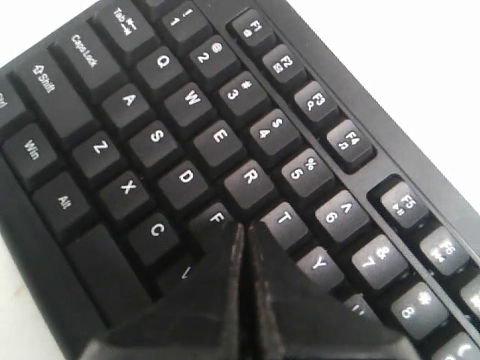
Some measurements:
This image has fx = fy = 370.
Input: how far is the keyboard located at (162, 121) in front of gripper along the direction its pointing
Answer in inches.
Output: I'd say 1.5 in.
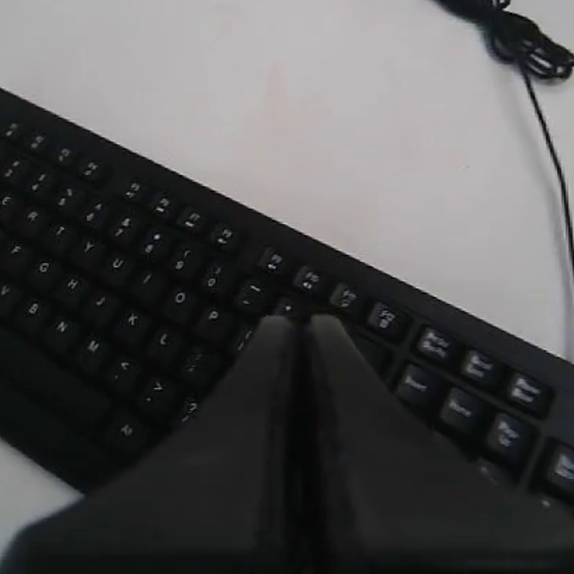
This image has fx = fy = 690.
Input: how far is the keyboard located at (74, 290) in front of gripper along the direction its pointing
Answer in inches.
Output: I'd say 7.7 in.
